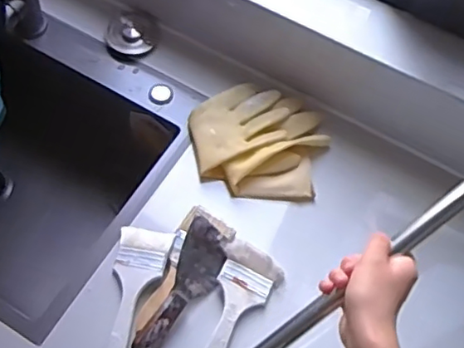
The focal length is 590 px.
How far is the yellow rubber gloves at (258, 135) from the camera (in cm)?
85.5
